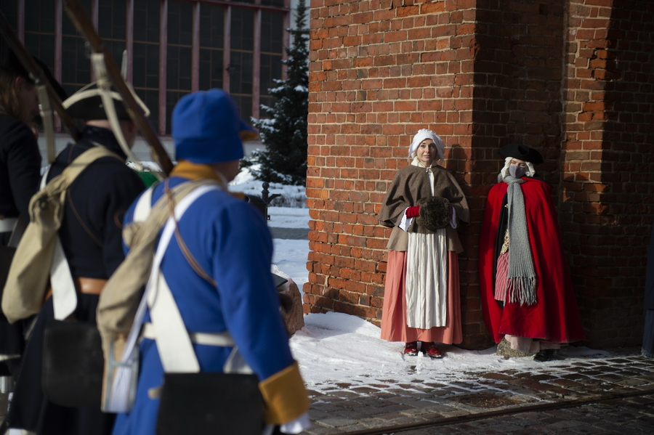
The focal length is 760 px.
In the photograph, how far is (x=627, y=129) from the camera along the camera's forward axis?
680 cm

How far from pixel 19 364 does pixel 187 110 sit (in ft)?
6.76

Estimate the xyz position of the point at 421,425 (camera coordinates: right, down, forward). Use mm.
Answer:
(552, 1211, 4449)

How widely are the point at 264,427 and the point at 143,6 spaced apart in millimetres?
25093

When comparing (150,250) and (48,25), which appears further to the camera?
(48,25)

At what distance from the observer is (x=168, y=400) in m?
2.10

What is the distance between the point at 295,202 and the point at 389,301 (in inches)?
666

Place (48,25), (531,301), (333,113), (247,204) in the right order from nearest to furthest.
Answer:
(247,204), (531,301), (333,113), (48,25)

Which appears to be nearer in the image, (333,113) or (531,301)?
(531,301)

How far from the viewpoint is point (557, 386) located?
5.46 m

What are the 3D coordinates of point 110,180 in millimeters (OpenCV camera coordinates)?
(-793, -135, 2791)

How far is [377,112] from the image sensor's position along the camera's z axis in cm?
693

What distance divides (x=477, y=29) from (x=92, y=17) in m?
21.4

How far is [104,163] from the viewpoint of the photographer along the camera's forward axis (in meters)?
2.86

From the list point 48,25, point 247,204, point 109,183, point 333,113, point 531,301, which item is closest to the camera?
point 247,204

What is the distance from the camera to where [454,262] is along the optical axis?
6324mm

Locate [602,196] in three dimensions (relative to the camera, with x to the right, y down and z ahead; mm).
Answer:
(2422, -185, 6707)

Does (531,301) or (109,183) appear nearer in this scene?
(109,183)

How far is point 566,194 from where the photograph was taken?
6.81 metres

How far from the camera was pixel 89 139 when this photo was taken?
3010 millimetres

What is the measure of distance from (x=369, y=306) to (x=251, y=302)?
498 cm

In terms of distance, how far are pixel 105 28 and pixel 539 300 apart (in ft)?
71.3

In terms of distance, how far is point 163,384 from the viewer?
2.12 metres
